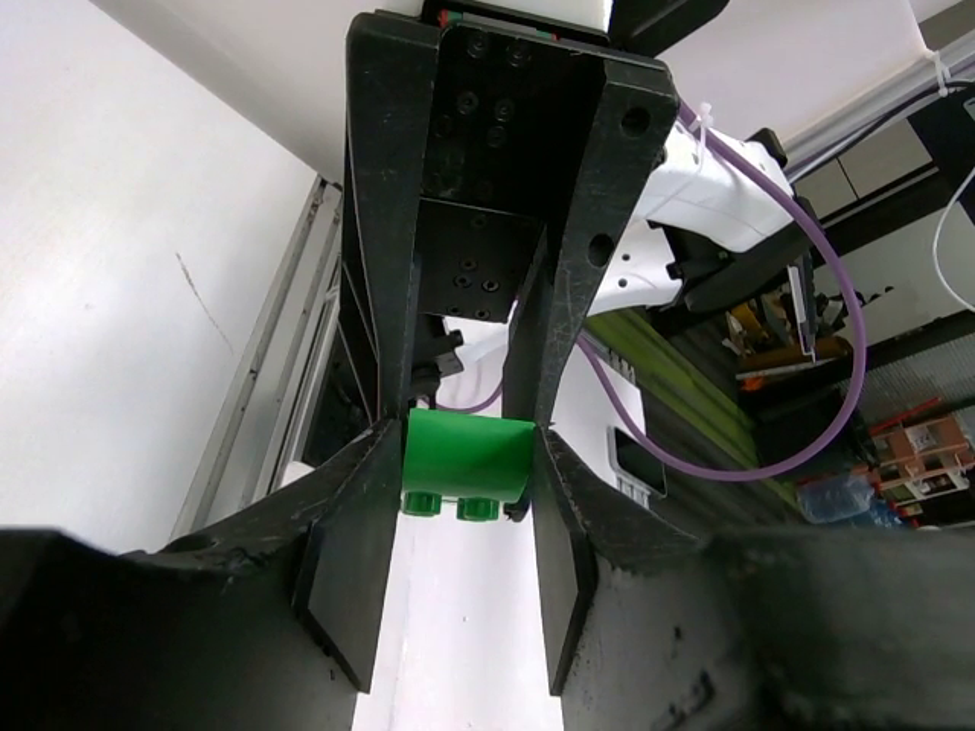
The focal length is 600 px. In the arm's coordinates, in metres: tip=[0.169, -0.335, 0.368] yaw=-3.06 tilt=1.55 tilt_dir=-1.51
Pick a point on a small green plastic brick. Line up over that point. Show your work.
Small green plastic brick: at (418, 503)
Going straight down, the gripper lands at: (463, 437)
Gap right in the image ≈ 0.003 m
Gap up in the image ≈ -0.009 m
Image right, in the arm's axes = (cos(yaw), sin(yaw)) = (cos(-3.06), sin(-3.06)) = (-0.997, -0.082)
Image up, in the arm's axes = (-sin(yaw), cos(yaw)) = (0.082, -0.997)
Move = gap right * image right + gap up * image up = 0.003 * (-0.997, -0.082) + (-0.009) * (0.082, -0.997) = (-0.004, 0.009) m
Goal = tip + move = (0.169, -0.335) + (-0.004, 0.009) = (0.165, -0.326) m
Length of the move = sqrt((-0.004)^2 + 0.009^2) = 0.010 m
Lined up before moving (within 0.02 m)? 0.010 < 0.02, so yes
